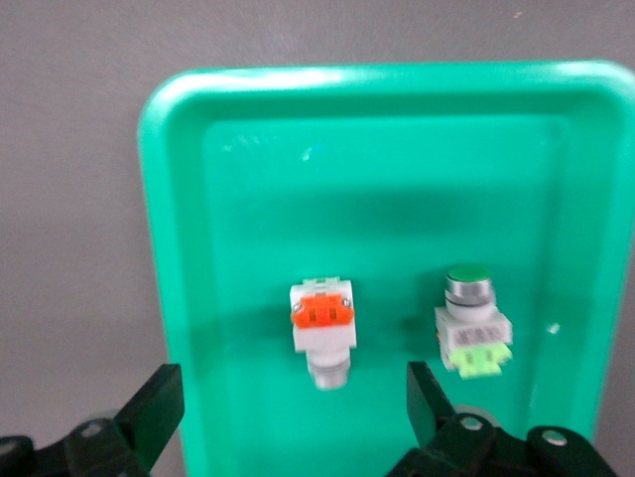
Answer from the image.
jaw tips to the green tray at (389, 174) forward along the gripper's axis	7.3 centimetres
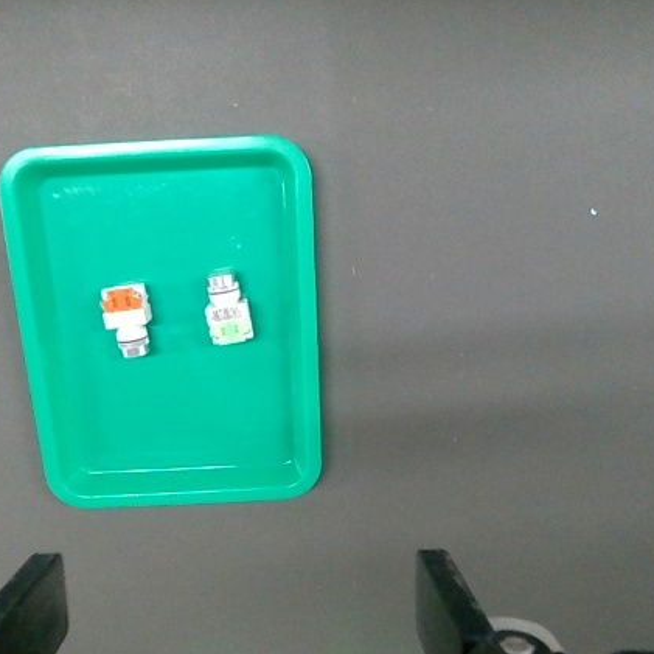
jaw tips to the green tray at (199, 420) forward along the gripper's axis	42.3 centimetres
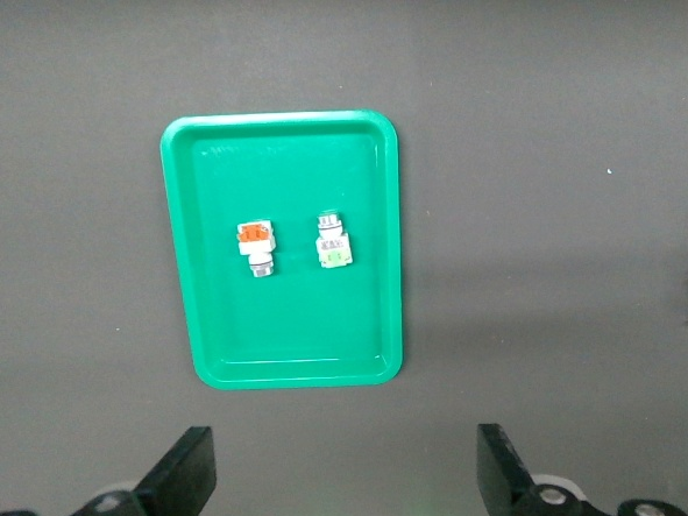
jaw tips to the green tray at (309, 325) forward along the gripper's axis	42.0 centimetres
